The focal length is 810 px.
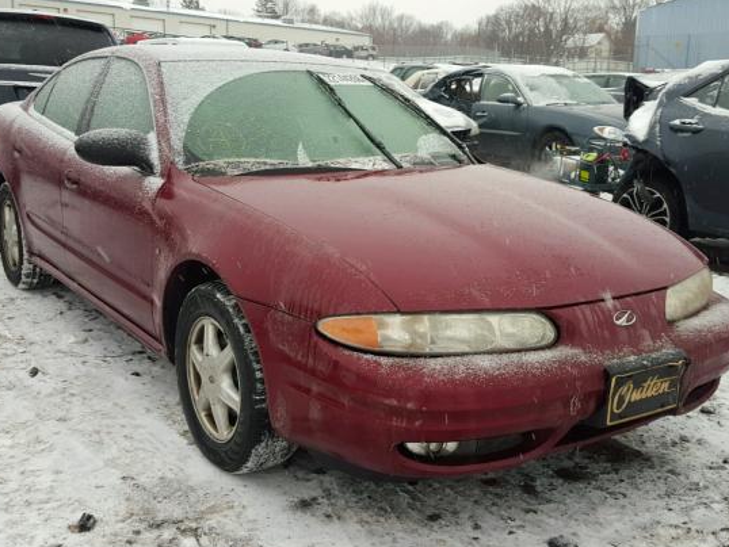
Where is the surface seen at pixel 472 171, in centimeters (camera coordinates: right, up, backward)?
(46, 44, -350)

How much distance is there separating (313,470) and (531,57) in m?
71.9

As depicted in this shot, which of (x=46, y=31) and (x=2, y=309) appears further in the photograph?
(x=46, y=31)

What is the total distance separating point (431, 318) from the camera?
2.21 m

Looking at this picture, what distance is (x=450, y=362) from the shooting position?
2.19 metres

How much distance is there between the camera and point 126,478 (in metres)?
2.71

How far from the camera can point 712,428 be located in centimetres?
326

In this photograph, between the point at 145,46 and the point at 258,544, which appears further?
the point at 145,46

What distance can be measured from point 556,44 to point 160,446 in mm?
76576

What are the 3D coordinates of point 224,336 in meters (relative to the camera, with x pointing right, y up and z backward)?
(-0.47, -0.21, -2.70)

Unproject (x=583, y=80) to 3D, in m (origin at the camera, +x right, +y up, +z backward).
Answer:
(2.97, 2.62, -11.04)

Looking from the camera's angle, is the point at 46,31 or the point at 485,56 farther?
the point at 485,56

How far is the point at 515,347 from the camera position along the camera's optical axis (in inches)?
89.3

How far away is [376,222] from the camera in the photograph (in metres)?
2.60

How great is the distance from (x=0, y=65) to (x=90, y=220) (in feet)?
16.4

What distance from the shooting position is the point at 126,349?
393 centimetres

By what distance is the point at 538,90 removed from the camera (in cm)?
1041

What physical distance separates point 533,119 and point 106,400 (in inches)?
304

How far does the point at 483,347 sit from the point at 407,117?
1.82 m

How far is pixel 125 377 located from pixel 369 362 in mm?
1805

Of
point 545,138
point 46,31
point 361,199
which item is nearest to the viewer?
point 361,199

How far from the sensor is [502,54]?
73.1 metres

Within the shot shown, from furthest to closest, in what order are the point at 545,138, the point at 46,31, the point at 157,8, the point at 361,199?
the point at 157,8, the point at 545,138, the point at 46,31, the point at 361,199
